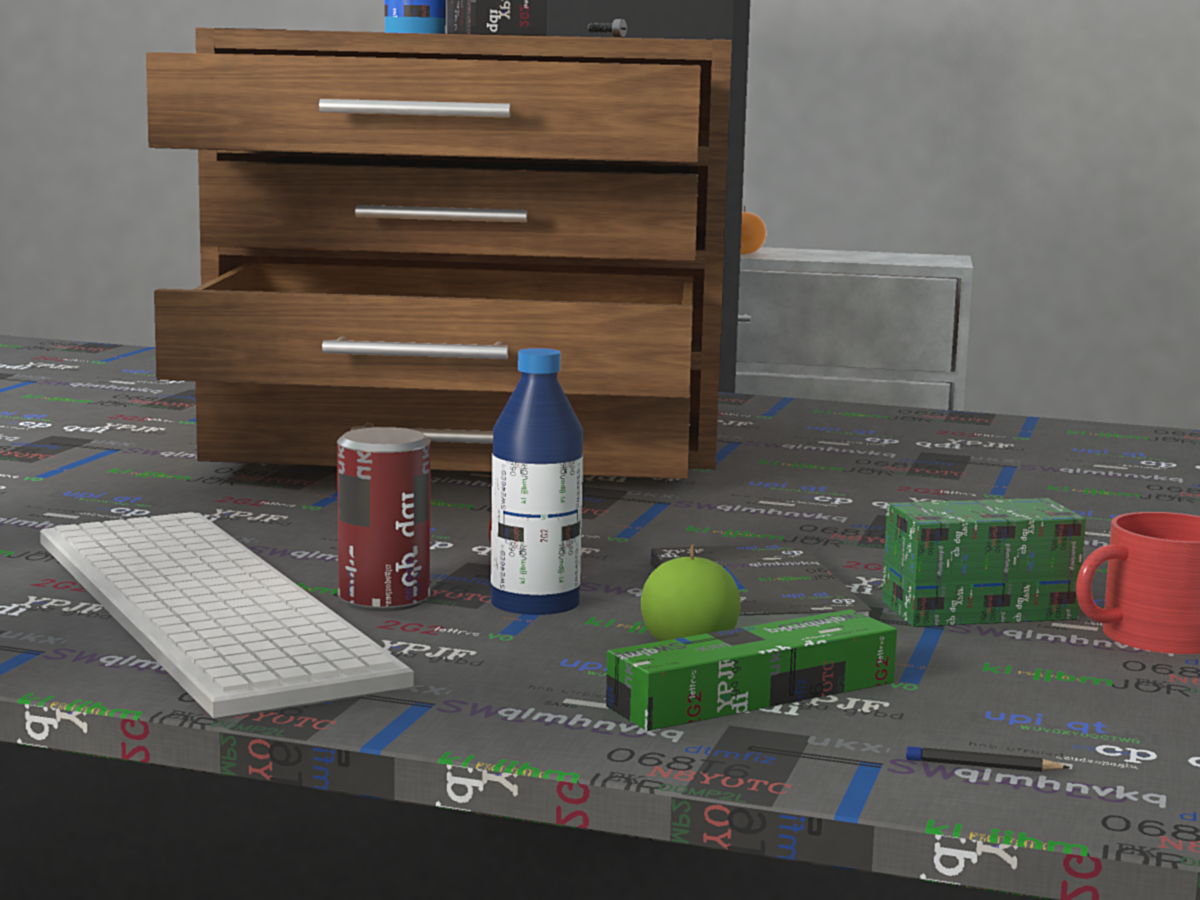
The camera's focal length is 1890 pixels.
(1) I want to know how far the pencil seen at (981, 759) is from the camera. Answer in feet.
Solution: 4ft
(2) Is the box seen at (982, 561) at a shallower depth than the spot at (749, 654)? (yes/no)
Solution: no
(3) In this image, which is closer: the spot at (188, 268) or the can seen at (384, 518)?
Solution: the can seen at (384, 518)
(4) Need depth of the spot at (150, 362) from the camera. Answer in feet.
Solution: 8ft
